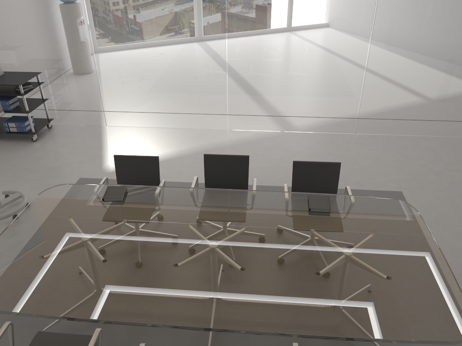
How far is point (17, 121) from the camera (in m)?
5.71
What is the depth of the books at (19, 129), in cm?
578.4
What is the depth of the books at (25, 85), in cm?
554.7
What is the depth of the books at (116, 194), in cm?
324.8
